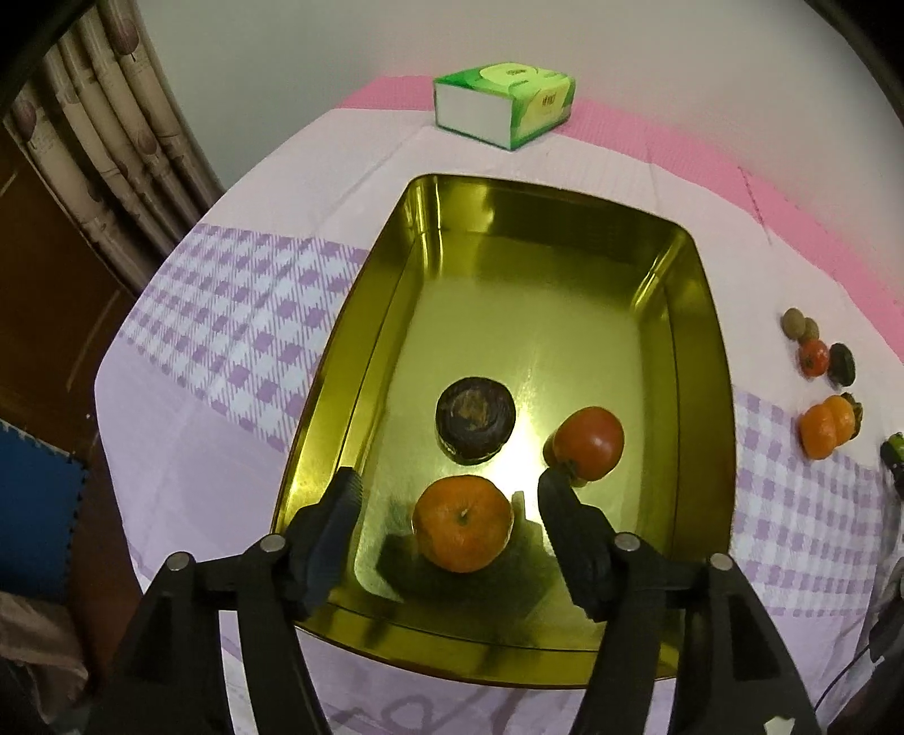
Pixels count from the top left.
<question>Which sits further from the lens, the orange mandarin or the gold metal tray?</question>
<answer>The gold metal tray, by depth.</answer>
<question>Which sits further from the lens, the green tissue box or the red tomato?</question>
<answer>The green tissue box, by depth.</answer>
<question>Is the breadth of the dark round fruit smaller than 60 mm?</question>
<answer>yes</answer>
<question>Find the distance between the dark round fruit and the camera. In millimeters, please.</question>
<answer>149 mm.</answer>
